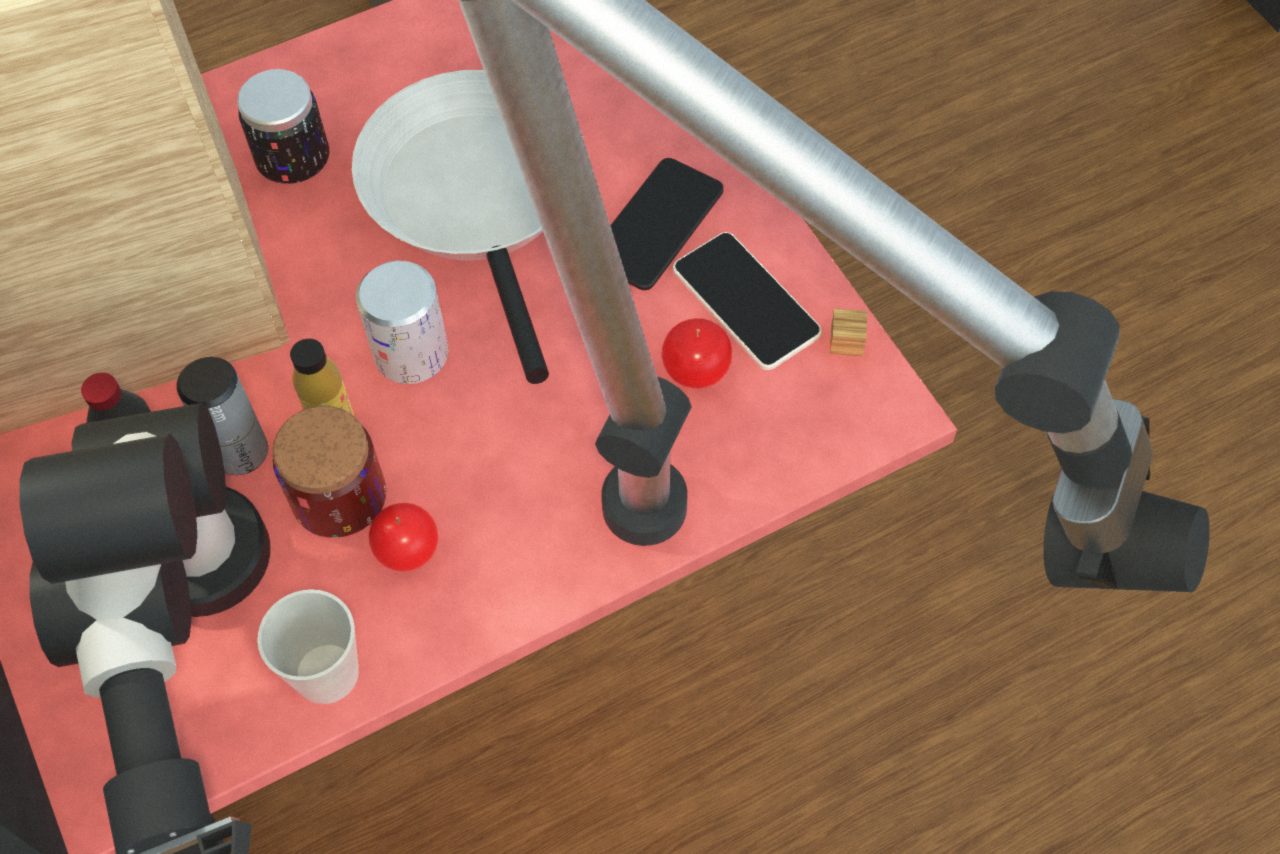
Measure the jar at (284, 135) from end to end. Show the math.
Physical size ≈ 11.4 cm
Edges: (266, 71), (298, 181)
Apparent size = √((298 - 266)² + (181 - 71)²) = 115 px
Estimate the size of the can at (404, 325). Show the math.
Physical size ≈ 12.3 cm
Edges: (386, 262), (420, 381)
Apparent size = √((420 - 386)² + (381 - 262)²) = 124 px
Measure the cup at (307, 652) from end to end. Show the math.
Physical size ≈ 9.5 cm
Edges: (301, 591), (313, 701)
Apparent size = √((313 - 301)² + (701 - 591)²) = 111 px
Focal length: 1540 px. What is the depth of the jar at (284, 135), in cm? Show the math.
Depth = focal length · physical size / apparent size = 1540 · 11.4 / 115 = 152.7 cm
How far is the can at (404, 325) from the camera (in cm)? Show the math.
Depth = focal length · physical size / apparent size = 1540 · 12.3 / 124 = 152.8 cm
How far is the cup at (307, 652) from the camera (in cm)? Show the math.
Depth = focal length · physical size / apparent size = 1540 · 9.5 / 111 = 131.8 cm
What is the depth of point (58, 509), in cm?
106.7
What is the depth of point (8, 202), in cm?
123.1
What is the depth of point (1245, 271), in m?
2.70
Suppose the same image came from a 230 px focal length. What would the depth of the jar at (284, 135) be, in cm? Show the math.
Depth = focal length · physical size / apparent size = 230 · 11.4 / 115 = 22.8 cm
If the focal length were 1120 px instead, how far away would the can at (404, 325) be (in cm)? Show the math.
Depth = focal length · physical size / apparent size = 1120 · 12.3 / 124 = 111.1 cm
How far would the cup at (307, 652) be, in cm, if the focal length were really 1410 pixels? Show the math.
Depth = focal length · physical size / apparent size = 1410 · 9.5 / 111 = 120.7 cm
